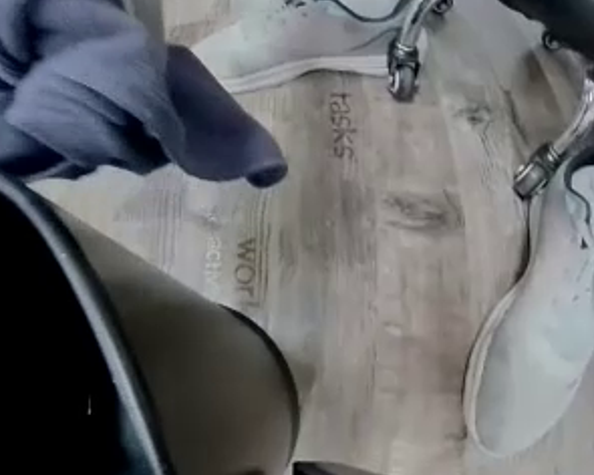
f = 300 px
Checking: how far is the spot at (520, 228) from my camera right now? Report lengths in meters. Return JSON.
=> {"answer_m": 0.314}
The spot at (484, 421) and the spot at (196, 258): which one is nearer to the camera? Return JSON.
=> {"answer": "spot at (484, 421)"}
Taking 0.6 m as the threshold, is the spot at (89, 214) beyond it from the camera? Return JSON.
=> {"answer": false}
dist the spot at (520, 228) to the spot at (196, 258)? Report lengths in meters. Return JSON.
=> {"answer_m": 0.355}
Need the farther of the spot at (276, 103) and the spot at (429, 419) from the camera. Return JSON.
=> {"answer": "spot at (276, 103)"}
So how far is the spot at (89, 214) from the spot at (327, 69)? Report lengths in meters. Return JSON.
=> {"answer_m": 0.363}
